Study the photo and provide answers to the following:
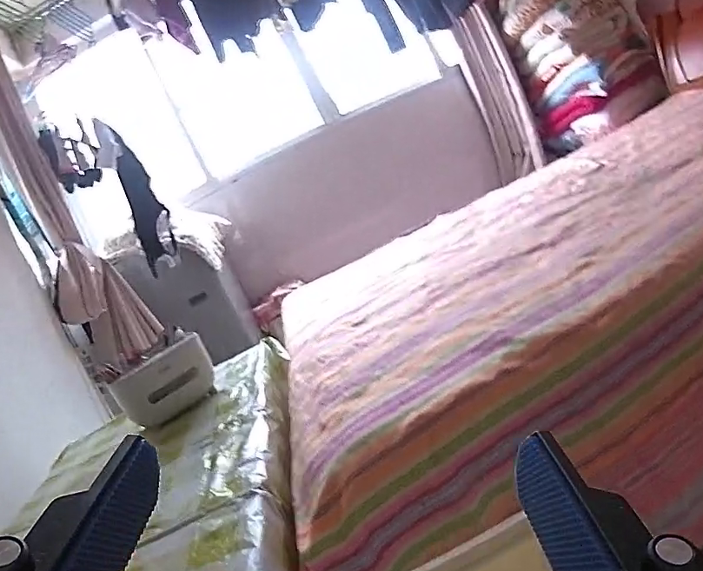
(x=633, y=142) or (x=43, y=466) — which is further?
(x=633, y=142)

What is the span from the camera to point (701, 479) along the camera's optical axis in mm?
485

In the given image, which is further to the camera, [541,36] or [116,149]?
[541,36]

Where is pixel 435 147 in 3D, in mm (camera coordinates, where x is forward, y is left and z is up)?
(2990, -486, 796)

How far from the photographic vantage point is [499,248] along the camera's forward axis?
95.2 centimetres

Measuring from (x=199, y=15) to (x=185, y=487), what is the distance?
92.85 inches

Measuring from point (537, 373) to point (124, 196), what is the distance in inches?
80.94

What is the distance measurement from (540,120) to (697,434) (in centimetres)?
257.3

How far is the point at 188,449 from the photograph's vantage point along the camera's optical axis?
2.376ft

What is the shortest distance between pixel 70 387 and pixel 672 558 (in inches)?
74.27

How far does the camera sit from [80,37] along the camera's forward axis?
2.210 metres

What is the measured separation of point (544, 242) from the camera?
2.777 ft

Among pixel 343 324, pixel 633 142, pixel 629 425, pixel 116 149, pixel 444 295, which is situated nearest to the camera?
pixel 629 425

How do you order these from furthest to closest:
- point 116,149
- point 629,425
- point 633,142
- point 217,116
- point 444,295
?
1. point 217,116
2. point 116,149
3. point 633,142
4. point 444,295
5. point 629,425

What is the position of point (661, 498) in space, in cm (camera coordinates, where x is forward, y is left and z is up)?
(47.9, -34.1, -22.7)

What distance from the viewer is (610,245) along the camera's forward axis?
2.183 ft

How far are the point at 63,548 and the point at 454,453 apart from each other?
0.429m

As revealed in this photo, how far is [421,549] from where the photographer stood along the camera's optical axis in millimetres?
442

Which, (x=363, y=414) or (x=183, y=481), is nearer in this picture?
(x=363, y=414)

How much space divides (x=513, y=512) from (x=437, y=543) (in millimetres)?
78

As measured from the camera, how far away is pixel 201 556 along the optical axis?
16.41 inches

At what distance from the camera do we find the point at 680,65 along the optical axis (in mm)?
1904

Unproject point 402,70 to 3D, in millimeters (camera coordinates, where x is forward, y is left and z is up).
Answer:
(2961, -306, 1260)
